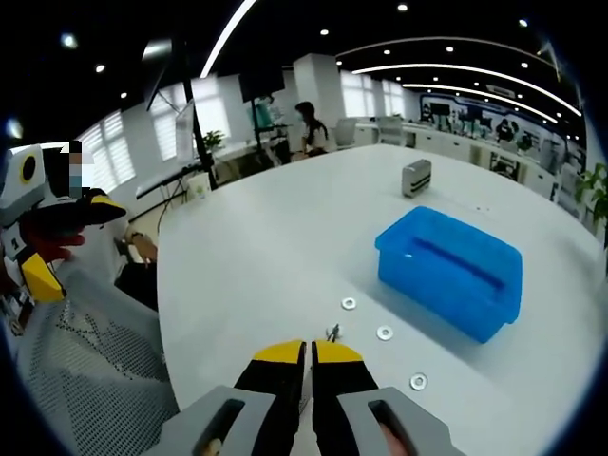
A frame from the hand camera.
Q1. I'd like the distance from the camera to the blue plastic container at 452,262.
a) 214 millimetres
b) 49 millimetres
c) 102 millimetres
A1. a

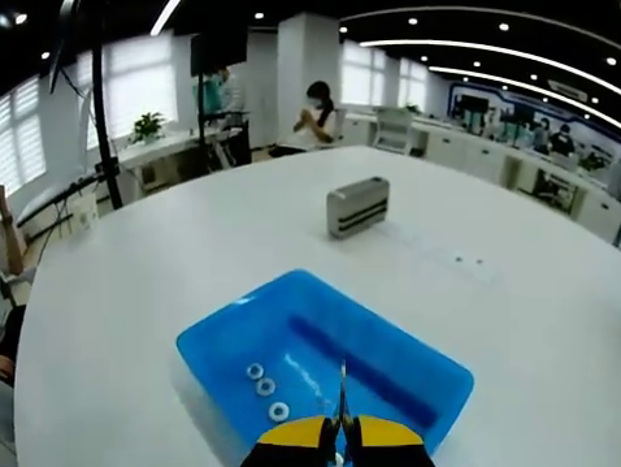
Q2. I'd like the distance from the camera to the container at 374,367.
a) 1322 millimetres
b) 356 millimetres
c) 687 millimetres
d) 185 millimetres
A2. d

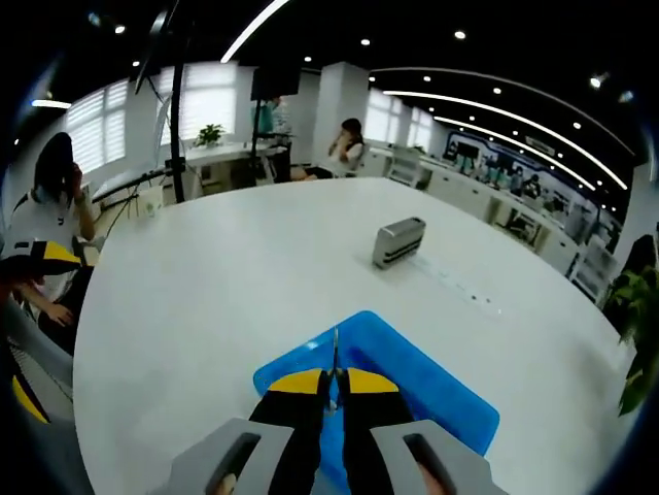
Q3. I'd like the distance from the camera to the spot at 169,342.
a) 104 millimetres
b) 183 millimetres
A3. b

